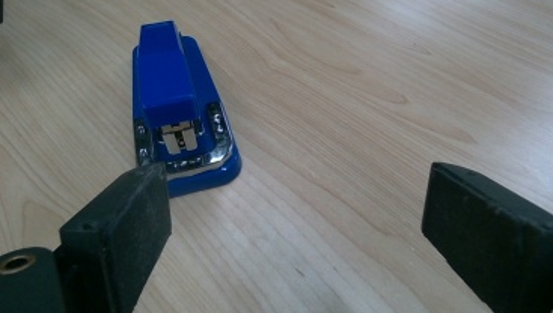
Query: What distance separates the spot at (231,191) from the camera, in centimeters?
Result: 18.2 cm
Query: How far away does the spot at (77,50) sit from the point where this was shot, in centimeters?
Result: 25.8 cm
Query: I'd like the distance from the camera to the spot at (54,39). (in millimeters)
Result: 265 mm
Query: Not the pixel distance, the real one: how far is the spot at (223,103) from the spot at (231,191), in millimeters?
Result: 72 mm
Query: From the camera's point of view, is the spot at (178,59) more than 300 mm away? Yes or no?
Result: no
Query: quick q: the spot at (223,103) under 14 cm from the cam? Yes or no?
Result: no
